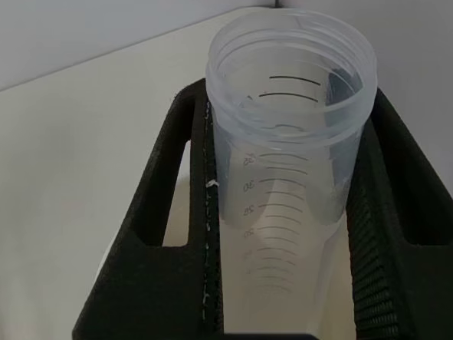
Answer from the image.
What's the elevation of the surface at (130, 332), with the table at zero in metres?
Its height is 0.147 m.

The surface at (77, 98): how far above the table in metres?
It's 0.000 m up.

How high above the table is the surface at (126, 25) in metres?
It's 0.017 m up.

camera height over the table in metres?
It's 0.220 m up.

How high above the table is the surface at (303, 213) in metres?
It's 0.118 m up.

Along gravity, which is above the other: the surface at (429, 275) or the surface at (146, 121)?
It's the surface at (429, 275).

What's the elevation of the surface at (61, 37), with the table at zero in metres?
Its height is 0.024 m.

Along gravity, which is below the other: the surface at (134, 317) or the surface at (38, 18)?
It's the surface at (38, 18).

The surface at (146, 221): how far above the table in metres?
It's 0.135 m up.

